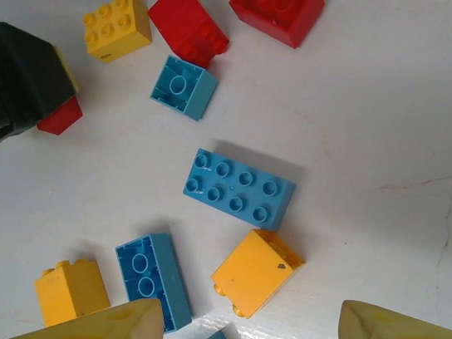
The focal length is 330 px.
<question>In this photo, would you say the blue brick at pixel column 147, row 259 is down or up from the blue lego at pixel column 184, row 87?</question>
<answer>down</answer>
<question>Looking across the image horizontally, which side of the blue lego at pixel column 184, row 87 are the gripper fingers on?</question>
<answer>right</answer>
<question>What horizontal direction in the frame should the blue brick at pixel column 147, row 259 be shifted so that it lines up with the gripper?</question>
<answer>right</answer>
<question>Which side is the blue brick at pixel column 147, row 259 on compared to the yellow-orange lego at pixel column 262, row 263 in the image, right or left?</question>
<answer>left</answer>
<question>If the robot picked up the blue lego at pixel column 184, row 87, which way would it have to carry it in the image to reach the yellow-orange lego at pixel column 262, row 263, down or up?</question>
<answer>down</answer>
